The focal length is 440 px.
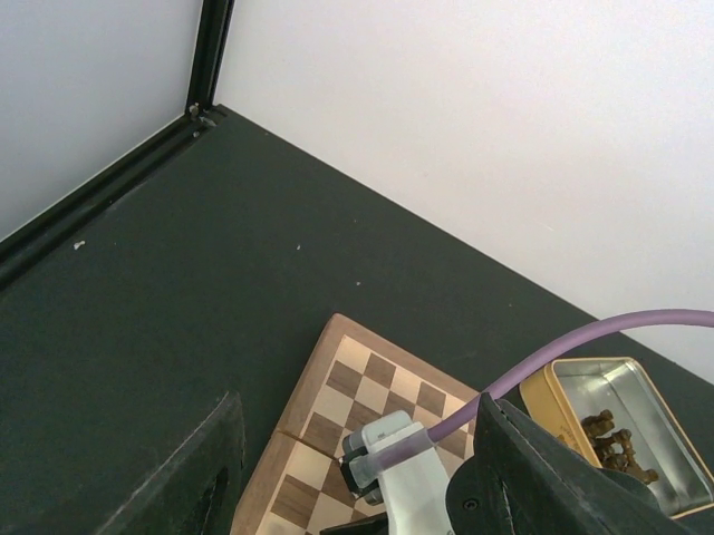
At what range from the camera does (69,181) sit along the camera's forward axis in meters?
0.489

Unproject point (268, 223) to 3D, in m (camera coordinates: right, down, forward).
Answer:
(-0.112, -0.058, 0.542)

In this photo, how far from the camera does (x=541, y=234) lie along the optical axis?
26.81 inches

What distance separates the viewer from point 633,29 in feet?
1.588

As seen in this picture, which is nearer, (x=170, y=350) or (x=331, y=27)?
(x=170, y=350)

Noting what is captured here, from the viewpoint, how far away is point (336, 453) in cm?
36.9

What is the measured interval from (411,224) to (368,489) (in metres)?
0.479

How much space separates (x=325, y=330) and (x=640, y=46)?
478 mm

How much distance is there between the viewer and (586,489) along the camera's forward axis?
5.6cm

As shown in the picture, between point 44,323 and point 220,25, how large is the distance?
444 millimetres

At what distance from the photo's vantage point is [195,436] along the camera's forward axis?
0.072 m

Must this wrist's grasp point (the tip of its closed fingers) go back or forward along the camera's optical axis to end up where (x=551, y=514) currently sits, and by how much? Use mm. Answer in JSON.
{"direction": "back", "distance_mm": 37}

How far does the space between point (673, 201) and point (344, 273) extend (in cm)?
46.5

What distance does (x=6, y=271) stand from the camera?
0.374m

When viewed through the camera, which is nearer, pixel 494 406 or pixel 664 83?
pixel 494 406

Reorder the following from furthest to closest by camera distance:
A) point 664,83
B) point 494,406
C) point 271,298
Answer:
point 664,83, point 271,298, point 494,406

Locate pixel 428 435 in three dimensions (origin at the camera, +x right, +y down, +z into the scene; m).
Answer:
(0.035, 0.082, 0.217)

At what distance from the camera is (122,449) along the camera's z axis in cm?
32.8

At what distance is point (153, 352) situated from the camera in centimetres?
38.3

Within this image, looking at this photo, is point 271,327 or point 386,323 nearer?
point 271,327

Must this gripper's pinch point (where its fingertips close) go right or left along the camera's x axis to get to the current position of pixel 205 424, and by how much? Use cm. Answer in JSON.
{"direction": "left", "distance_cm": 2.7}

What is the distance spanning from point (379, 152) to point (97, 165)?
14.94 inches

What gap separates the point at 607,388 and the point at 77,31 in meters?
0.751

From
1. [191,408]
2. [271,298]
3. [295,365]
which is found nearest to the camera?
[191,408]

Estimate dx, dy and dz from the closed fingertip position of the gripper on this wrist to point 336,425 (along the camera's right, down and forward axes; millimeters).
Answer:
(-20, 103, 289)

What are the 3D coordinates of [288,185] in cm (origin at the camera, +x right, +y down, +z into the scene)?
(-9.7, -11.7, 60.3)

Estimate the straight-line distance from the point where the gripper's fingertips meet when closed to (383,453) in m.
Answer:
0.148
